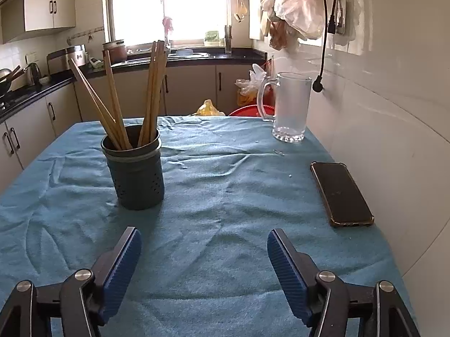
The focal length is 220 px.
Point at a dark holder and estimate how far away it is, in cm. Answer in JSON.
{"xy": [134, 169], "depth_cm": 27.2}
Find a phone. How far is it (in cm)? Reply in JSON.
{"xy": [347, 207], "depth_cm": 28.8}
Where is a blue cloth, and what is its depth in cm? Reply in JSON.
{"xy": [204, 317], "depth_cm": 18.4}
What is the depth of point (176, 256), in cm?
24.9
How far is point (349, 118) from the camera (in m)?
0.492
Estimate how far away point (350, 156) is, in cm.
50.2
